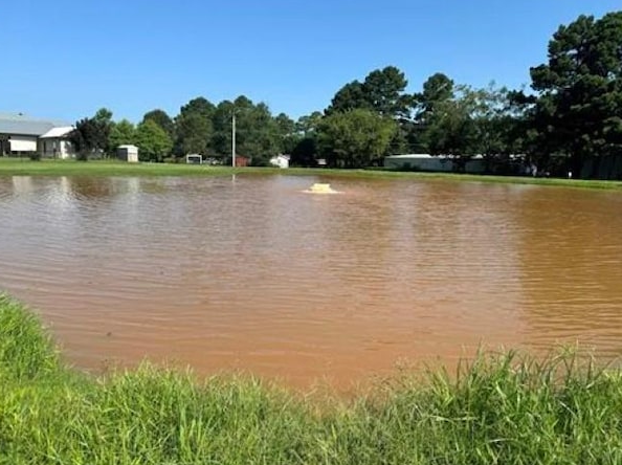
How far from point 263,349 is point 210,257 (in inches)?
209

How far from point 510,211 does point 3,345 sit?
2077 centimetres

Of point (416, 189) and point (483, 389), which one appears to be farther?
point (416, 189)

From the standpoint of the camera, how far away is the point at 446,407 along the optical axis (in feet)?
11.4

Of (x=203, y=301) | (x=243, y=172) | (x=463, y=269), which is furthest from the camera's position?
(x=243, y=172)

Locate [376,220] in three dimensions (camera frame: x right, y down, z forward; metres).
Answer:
(1.96, -0.36, 18.47)

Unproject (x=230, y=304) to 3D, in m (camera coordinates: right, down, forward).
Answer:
(-1.01, 0.90, 7.76)

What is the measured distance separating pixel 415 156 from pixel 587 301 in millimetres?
71129

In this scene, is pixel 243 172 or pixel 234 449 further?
pixel 243 172

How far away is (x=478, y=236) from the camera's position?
1529cm

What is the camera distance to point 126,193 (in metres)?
26.1

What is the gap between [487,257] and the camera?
12.1 m

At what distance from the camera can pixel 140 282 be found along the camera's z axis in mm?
8830

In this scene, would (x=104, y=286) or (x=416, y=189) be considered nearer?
(x=104, y=286)

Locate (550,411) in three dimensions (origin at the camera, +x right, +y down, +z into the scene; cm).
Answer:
(127, 94, 327)

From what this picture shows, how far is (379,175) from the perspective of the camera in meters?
54.9

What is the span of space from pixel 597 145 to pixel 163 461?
170 feet

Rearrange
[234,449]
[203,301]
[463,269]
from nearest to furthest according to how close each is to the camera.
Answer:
[234,449] < [203,301] < [463,269]

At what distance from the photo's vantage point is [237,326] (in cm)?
683

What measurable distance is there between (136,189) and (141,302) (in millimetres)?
22529

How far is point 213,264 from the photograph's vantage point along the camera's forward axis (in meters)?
10.4

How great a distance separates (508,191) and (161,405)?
35035mm

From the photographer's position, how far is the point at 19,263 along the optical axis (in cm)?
1000
